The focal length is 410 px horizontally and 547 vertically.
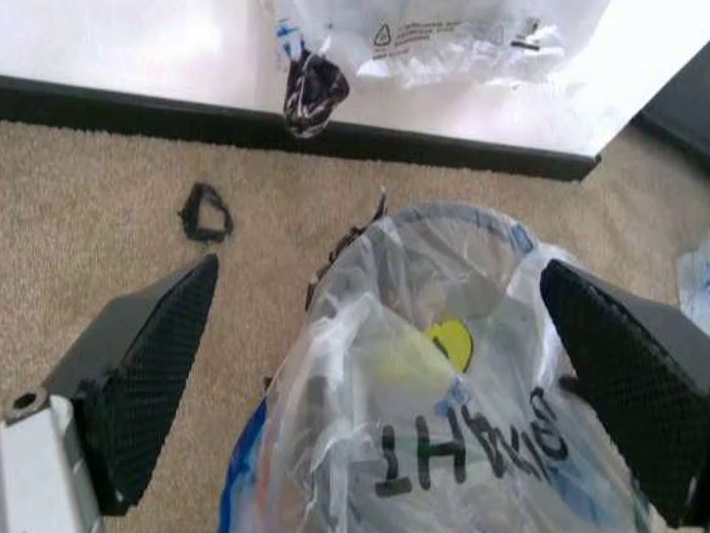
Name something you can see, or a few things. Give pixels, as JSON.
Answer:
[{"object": "bagged bin", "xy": [448, 391]}]

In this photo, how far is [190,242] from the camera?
1.621 feet

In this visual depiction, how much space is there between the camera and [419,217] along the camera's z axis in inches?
11.16

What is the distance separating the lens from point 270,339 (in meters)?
0.490

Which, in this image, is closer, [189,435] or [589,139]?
[189,435]

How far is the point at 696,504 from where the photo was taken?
0.077 meters

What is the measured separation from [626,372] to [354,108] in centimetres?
51.5

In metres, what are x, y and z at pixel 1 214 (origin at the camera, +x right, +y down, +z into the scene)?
(-0.382, -0.042, 0.428)

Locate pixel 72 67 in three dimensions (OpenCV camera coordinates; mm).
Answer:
(-311, -164, 439)

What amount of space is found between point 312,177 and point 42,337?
1.165 feet

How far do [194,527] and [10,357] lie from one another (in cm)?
21.8

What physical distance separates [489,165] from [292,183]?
0.361m

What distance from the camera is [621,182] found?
89.1cm

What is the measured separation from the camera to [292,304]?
51.7cm

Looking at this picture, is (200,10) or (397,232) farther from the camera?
(200,10)

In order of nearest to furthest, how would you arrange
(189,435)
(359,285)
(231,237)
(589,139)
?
(359,285) → (189,435) → (231,237) → (589,139)

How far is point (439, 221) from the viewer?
29.0cm

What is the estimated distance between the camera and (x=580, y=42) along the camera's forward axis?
1.570 feet
